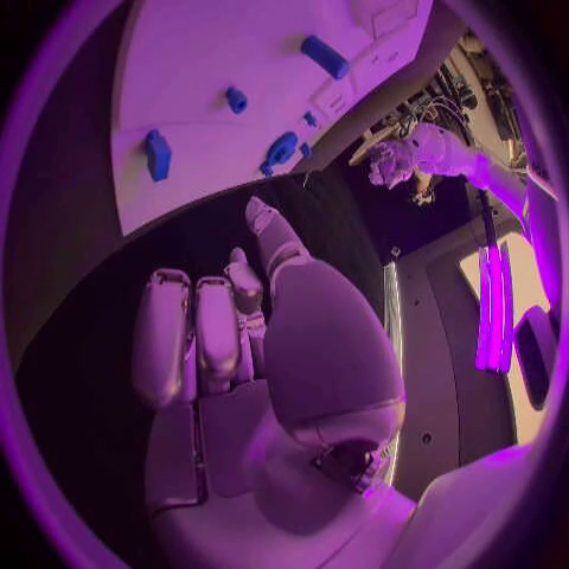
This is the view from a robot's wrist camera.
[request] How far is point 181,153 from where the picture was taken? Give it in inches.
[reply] 4.3 inches
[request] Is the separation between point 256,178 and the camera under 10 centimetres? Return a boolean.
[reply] false
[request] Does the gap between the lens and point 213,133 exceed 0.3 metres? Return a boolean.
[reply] false
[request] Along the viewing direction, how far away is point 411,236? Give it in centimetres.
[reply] 201.4 centimetres
